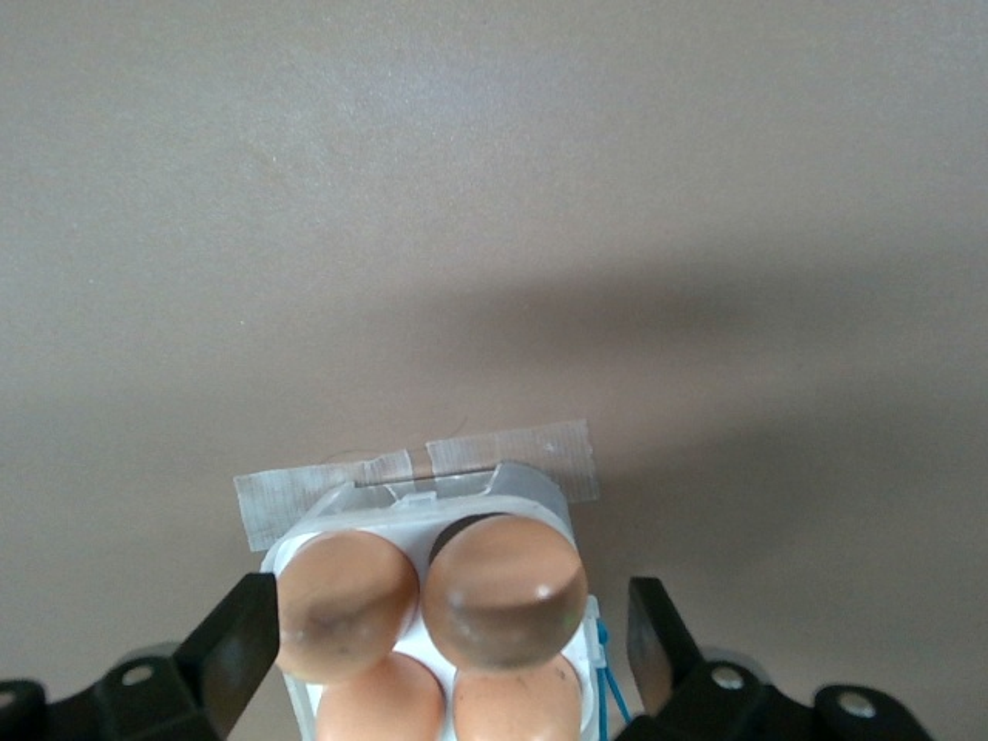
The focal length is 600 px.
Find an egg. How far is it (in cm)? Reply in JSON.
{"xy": [505, 595], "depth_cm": 15.9}
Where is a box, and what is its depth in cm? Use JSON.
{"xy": [530, 488], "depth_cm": 20.0}
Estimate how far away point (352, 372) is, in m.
0.21
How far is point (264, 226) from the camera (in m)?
0.20
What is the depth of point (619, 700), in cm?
22.7
